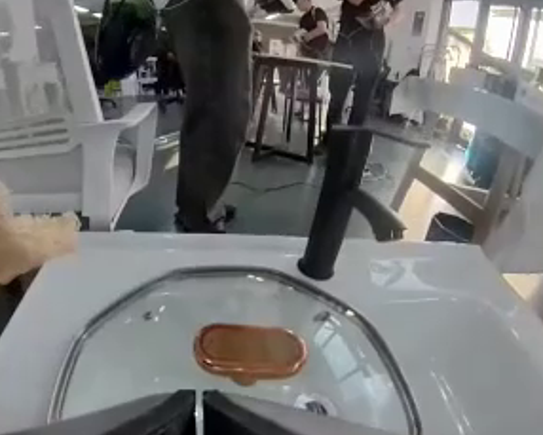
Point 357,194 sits 12 in from the camera.
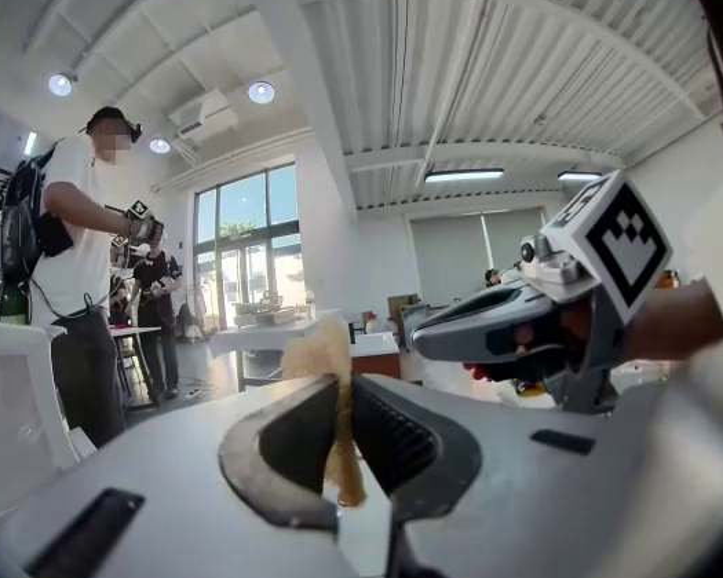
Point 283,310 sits 53 in from the camera.
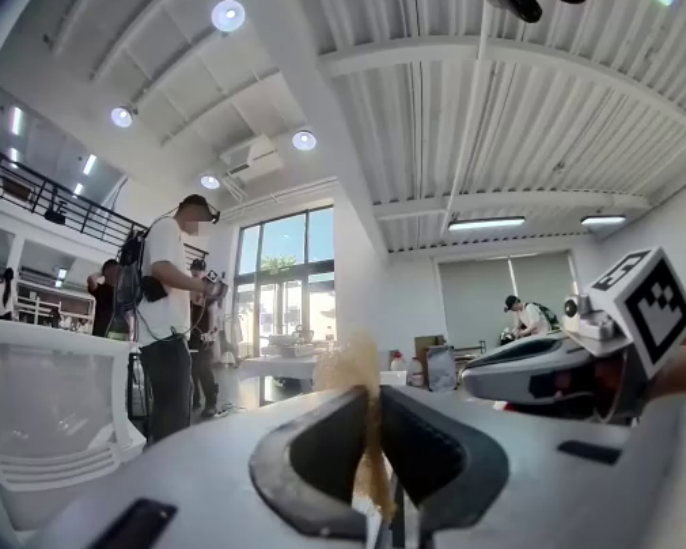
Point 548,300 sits 125 in from the camera.
